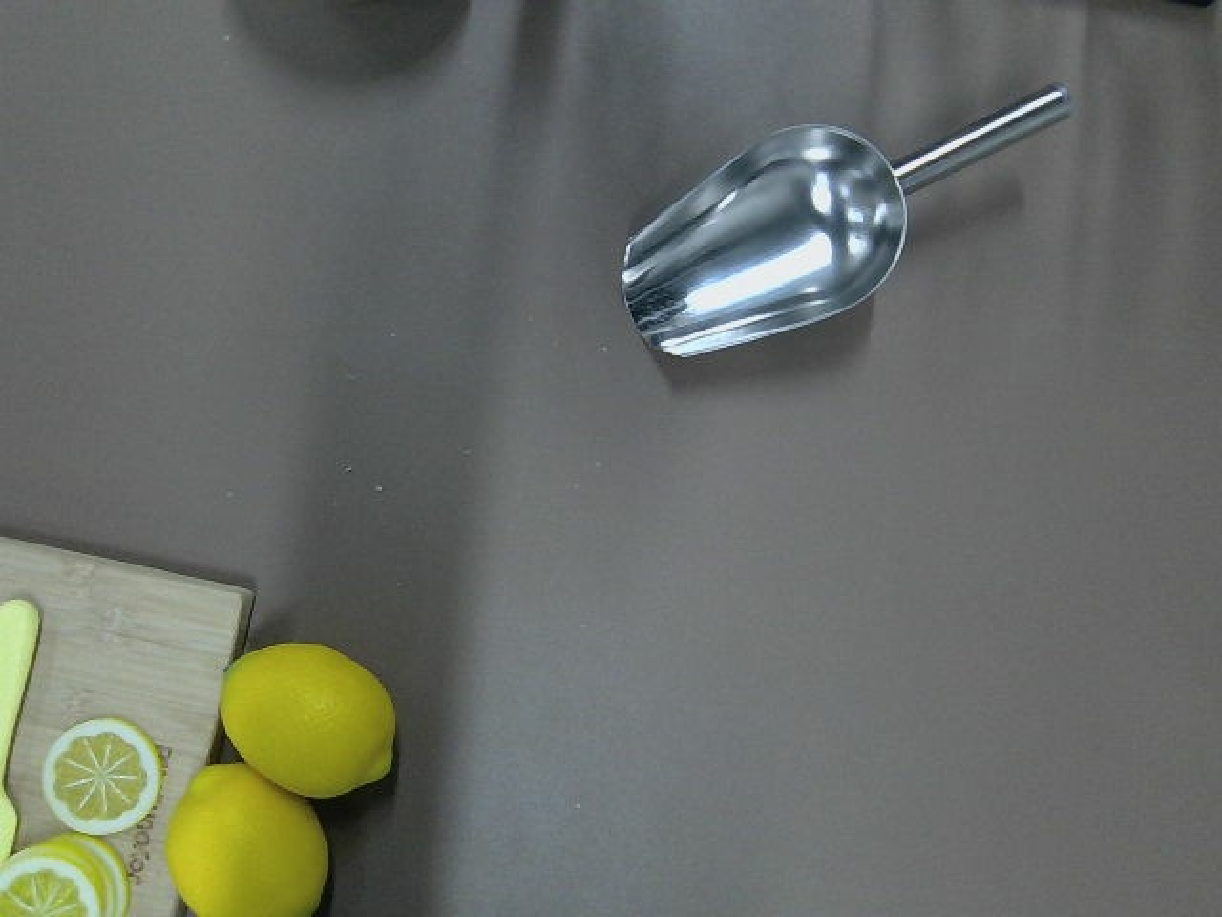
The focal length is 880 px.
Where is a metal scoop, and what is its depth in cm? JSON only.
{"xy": [787, 237], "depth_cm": 46.6}
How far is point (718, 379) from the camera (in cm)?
48.5
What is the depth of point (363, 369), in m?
0.481
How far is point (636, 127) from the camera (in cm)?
49.1
